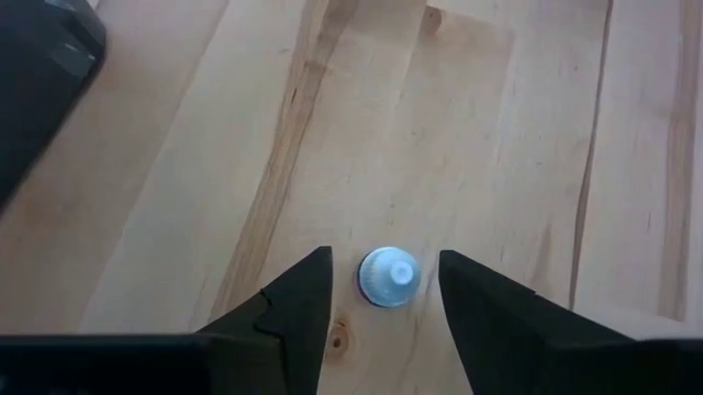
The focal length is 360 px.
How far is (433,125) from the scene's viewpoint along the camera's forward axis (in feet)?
0.503

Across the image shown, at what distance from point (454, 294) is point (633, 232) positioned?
0.340 feet

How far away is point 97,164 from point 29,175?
1.02 inches

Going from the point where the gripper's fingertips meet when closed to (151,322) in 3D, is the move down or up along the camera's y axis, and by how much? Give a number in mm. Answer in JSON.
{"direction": "down", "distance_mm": 25}

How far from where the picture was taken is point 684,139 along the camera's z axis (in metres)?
0.157

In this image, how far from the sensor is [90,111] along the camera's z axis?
0.485 ft

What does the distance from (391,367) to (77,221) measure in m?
0.132

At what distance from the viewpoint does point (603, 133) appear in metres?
0.156

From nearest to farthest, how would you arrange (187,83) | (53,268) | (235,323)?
(235,323) < (53,268) < (187,83)

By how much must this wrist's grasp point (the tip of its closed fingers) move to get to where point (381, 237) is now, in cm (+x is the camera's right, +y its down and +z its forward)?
(0.1, -0.5, 3.1)

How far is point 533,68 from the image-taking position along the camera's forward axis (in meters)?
0.162

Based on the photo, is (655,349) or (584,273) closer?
(655,349)

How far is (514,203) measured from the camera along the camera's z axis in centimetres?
14.6

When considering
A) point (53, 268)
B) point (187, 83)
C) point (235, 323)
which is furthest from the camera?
point (187, 83)

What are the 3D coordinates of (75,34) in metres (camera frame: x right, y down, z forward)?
(-0.108, -0.064, 0.136)

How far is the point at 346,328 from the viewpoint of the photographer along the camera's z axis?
0.132 metres

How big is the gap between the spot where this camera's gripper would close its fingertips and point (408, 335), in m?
0.039

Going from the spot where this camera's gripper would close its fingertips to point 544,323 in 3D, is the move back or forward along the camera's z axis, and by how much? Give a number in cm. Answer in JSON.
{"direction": "back", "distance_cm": 4.7}

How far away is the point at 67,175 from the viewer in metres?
0.141

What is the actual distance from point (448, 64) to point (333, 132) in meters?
0.062

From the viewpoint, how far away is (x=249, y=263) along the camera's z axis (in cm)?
13.6

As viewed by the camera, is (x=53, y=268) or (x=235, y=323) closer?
(x=235, y=323)

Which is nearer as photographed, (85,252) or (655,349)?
(655,349)

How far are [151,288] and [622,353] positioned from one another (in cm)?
14.1

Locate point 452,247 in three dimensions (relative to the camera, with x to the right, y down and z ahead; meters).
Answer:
(0.038, 0.018, 0.141)

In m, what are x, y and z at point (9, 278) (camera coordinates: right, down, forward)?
(-0.128, 0.029, 0.131)

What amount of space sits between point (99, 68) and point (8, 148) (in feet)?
0.156
